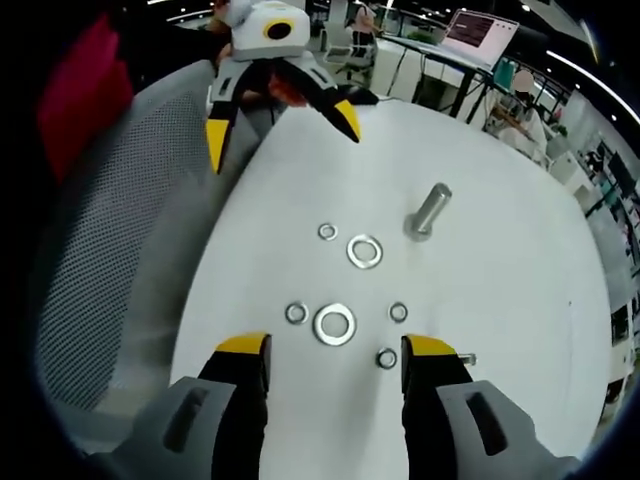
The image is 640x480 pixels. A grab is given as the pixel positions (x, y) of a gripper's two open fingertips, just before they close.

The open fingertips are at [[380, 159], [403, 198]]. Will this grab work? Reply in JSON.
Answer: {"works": false, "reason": "misses"}

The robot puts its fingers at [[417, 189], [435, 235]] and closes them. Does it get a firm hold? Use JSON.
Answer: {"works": true}

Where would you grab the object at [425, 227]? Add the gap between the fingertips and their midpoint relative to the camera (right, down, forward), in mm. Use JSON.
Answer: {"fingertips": [[408, 191], [450, 232]], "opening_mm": 59, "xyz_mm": [100, -32, 189]}

